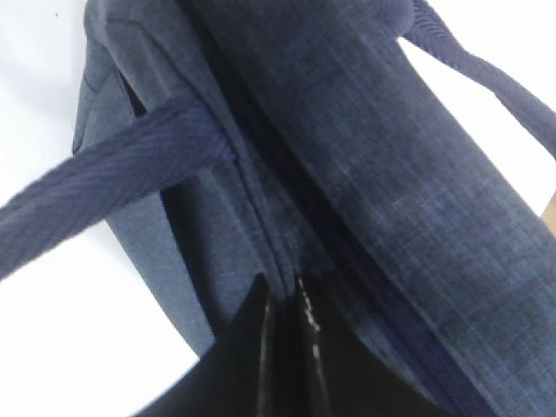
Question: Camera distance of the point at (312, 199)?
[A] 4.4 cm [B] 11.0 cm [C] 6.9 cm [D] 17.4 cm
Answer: [B] 11.0 cm

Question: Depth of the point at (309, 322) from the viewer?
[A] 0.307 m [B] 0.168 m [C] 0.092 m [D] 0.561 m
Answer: [C] 0.092 m

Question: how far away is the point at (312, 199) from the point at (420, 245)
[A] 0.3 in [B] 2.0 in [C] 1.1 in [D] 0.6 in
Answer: [C] 1.1 in

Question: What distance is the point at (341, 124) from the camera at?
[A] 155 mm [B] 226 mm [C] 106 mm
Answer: [C] 106 mm

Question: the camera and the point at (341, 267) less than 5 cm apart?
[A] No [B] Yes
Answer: [A] No

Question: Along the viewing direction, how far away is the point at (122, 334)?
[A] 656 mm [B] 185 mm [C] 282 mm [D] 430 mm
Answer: [C] 282 mm

